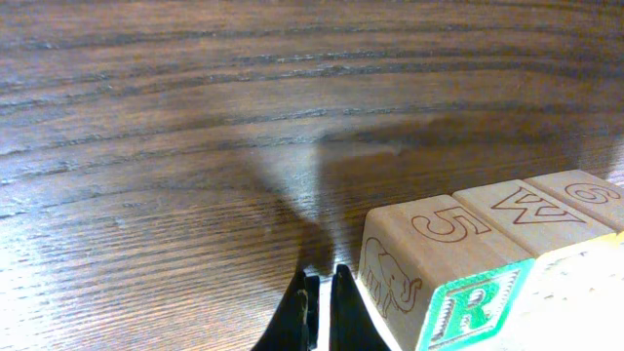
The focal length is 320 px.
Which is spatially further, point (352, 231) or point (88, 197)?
point (352, 231)

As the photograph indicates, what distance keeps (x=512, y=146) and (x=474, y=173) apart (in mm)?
15

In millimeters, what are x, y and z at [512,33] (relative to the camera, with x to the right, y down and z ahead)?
(53, -38, 82)

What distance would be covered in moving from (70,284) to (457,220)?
3.82 inches

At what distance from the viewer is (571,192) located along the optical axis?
0.326 feet

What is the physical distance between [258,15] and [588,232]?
9.6 cm

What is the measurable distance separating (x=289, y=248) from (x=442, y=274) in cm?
4.1

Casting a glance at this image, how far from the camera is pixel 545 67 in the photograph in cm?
9.2

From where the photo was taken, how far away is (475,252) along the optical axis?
0.244 ft

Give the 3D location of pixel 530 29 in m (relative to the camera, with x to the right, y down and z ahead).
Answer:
(0.058, -0.039, 0.084)

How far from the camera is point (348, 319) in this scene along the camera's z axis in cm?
6.2

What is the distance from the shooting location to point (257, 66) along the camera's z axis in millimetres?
65

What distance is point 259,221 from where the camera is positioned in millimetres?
82

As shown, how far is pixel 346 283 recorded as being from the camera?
0.077 metres

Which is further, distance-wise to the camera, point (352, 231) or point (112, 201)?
point (352, 231)

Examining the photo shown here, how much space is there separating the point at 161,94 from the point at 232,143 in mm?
17

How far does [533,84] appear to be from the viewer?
93 millimetres

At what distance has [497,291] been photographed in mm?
74

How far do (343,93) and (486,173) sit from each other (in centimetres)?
6.1

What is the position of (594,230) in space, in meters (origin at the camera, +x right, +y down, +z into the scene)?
(0.074, 0.014, 0.082)

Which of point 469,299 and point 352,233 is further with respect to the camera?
point 352,233
